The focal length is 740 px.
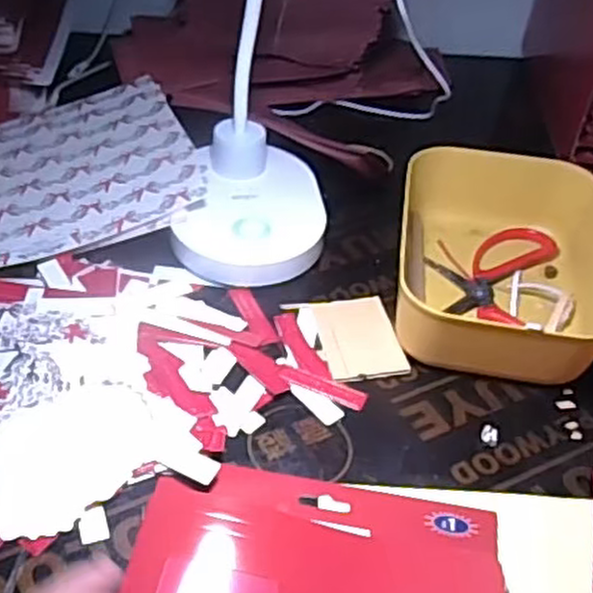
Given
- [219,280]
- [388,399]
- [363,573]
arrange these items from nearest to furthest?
[363,573], [388,399], [219,280]

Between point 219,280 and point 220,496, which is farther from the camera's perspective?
point 219,280

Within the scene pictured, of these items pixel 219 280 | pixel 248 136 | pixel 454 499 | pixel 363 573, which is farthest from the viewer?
pixel 248 136

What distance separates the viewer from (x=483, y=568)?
0.39 metres

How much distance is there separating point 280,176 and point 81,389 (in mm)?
256

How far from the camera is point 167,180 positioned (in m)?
0.58

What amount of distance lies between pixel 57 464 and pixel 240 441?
0.11 meters

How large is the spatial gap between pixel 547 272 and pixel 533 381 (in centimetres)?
11.8

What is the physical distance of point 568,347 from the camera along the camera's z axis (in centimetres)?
47.8

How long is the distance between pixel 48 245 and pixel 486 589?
0.38 meters

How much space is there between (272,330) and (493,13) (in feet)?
1.69

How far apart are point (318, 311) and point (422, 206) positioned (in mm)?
179

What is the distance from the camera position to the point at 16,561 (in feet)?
1.21

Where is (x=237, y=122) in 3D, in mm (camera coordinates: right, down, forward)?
(-48, -131, 593)

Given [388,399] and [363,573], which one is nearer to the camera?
[363,573]

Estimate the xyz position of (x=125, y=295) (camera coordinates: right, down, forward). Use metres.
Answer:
(-0.122, 0.000, 0.521)

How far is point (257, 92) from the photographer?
72.9 centimetres

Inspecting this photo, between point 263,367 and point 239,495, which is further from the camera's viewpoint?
point 263,367

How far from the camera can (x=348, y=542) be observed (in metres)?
0.40

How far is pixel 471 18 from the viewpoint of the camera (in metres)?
0.86

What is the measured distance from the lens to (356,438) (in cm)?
45.3

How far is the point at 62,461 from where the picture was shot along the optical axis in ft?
1.34

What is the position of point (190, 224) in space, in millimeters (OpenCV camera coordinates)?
(-80, -51, 555)
